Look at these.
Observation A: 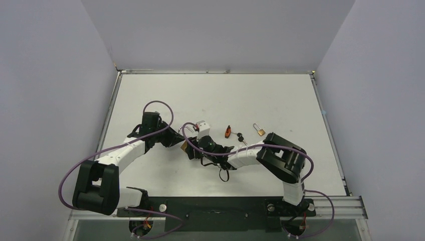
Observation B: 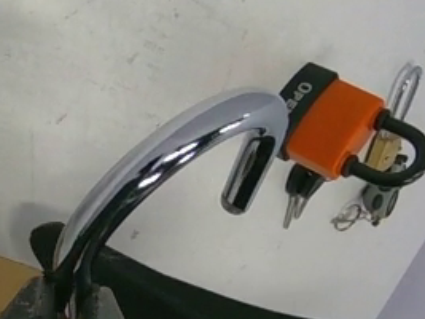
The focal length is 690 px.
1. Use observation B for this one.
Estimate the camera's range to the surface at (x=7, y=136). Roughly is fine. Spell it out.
twenty centimetres
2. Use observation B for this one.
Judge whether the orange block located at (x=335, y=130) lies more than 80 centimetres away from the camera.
no
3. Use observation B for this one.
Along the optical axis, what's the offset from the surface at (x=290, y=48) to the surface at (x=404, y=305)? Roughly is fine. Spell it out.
fifty-two centimetres
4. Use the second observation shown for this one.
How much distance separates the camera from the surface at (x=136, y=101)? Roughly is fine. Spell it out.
twenty-five centimetres
